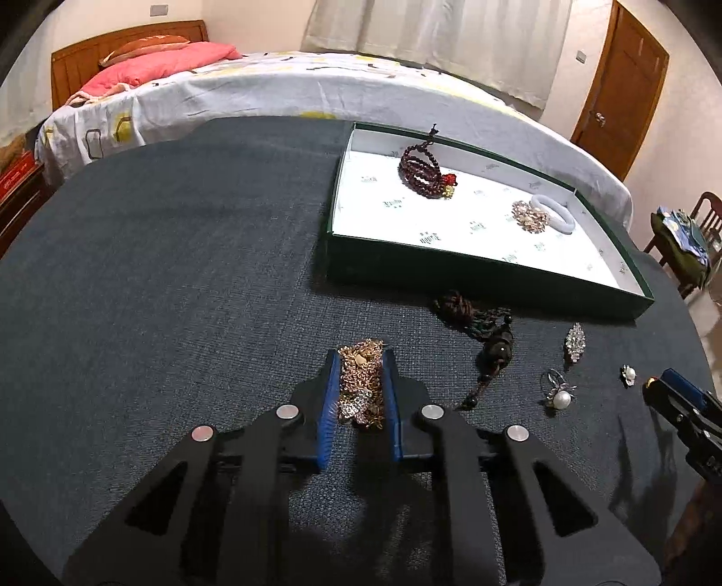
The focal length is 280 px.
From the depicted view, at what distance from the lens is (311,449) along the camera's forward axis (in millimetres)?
65

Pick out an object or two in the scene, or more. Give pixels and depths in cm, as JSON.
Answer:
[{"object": "tabletop", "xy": [181, 270], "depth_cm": 14.8}]

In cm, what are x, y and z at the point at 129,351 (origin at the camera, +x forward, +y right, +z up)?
(10.8, -12.4, -3.3)

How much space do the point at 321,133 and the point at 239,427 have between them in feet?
1.203

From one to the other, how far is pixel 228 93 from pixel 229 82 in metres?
0.028

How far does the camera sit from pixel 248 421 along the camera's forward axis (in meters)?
0.103

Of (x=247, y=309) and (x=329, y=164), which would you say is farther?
(x=329, y=164)

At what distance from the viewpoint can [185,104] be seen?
1.380 ft

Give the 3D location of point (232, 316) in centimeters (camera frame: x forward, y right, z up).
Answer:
(13.5, -6.8, -1.3)

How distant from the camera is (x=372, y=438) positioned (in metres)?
0.108

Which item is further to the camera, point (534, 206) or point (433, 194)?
point (534, 206)

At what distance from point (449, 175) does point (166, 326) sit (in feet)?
0.916

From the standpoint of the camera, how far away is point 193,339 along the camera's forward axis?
12.2 cm

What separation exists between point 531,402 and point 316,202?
204 millimetres

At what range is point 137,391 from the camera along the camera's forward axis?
97mm

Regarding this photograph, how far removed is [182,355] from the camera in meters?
0.115

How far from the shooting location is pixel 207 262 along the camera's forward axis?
0.510ft

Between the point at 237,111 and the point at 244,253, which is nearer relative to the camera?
the point at 244,253
